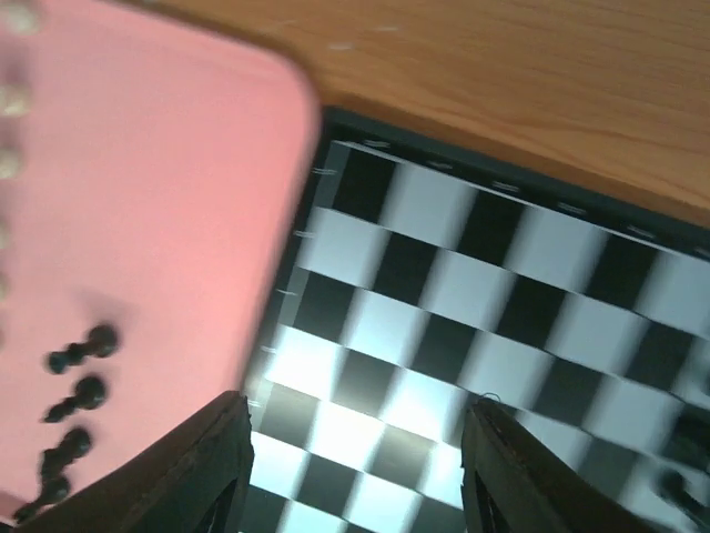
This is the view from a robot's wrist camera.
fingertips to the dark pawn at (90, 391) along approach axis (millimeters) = 119
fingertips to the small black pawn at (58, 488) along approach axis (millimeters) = 104
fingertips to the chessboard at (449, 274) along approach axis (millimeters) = 117
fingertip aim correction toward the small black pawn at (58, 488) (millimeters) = 186 to the left, 166 down
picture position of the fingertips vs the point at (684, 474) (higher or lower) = higher
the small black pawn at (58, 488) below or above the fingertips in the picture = below
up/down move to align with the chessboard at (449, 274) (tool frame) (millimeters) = 23 down
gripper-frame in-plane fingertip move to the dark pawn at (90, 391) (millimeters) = 157 to the left, 102 down
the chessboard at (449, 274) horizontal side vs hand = right
